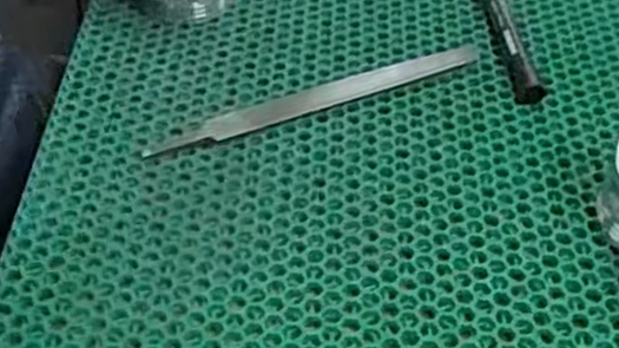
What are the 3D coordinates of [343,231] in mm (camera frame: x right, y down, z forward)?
(20, 34, 499)

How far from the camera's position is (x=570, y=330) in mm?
457

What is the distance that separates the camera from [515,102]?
0.586m

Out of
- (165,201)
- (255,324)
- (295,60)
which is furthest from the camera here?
(295,60)

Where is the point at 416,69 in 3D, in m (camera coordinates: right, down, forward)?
(0.074, -0.072, 0.604)

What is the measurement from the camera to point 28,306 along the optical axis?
1.493 ft

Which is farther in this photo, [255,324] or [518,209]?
[518,209]

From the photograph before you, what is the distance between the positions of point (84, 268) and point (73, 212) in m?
0.043

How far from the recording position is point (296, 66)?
60.5 centimetres

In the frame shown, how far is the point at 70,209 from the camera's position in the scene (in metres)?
0.504

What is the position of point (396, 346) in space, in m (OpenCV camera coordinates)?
(0.046, 0.091, 0.445)

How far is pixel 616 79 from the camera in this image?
60.9 cm

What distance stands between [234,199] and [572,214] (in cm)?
20.4

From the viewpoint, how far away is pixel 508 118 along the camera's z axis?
575mm

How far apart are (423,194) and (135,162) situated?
18.0 cm

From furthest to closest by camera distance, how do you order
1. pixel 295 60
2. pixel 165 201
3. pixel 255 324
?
pixel 295 60
pixel 165 201
pixel 255 324

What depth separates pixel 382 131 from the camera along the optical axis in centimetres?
56.0

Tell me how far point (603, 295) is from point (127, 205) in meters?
0.279

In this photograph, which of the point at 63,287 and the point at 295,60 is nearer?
the point at 63,287

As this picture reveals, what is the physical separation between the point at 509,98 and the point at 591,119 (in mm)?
55

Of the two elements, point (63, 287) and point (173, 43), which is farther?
point (173, 43)

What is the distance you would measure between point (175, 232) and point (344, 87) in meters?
0.163

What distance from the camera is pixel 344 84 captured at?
1.929 ft
